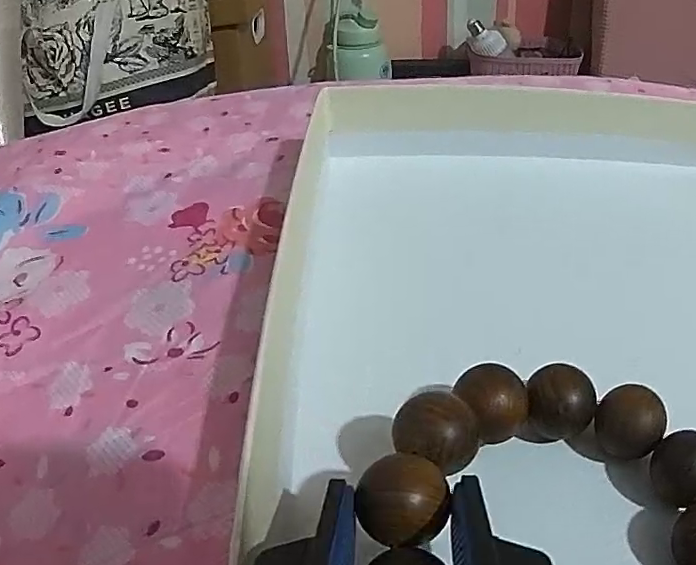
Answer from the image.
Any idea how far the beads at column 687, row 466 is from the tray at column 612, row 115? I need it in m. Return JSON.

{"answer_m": 0.164}

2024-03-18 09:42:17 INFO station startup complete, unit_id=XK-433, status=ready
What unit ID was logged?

The logged unit ID is XK-433.

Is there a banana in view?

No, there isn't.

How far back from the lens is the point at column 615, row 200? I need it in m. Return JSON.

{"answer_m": 0.233}

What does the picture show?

A gripper's two dark jaws are on either side of a brown wooden bead, part of a curved string of beads in a shallow white box.

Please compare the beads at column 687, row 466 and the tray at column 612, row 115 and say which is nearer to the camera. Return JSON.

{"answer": "beads"}

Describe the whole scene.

A shallow white box with pale cream sides sits on a pink floral cloth, holding a curved string of round brown beads with dark gripper jaws around one of them. Behind it are a patterned bag, a brown box, a light green bottle and a small pink basket holding a few things.

